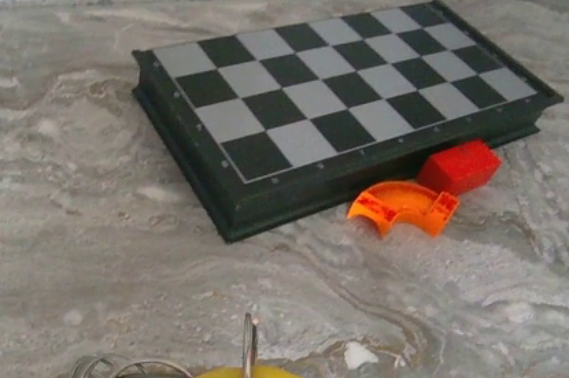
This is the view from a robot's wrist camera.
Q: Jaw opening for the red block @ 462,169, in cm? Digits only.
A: 3.7
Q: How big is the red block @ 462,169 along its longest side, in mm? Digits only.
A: 68
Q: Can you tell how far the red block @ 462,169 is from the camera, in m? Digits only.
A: 0.430
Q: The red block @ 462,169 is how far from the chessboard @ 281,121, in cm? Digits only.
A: 15.2
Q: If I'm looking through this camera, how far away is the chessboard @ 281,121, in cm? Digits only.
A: 41.5
